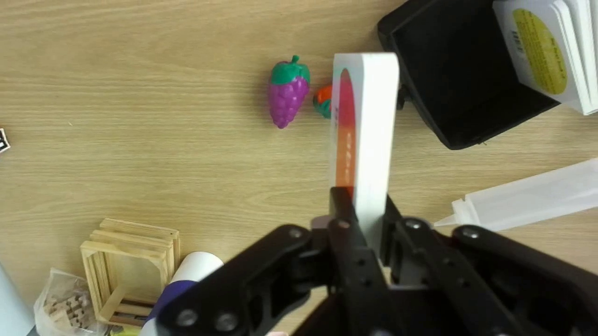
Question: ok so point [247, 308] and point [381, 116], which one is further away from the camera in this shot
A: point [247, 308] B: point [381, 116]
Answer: B: point [381, 116]

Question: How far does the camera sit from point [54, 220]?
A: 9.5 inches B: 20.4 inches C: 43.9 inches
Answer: B: 20.4 inches

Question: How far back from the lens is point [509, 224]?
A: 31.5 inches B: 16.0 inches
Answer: B: 16.0 inches

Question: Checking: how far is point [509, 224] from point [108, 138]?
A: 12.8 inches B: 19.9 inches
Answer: B: 19.9 inches

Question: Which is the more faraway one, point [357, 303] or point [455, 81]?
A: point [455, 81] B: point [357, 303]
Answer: A: point [455, 81]

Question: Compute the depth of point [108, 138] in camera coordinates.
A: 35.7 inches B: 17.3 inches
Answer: B: 17.3 inches

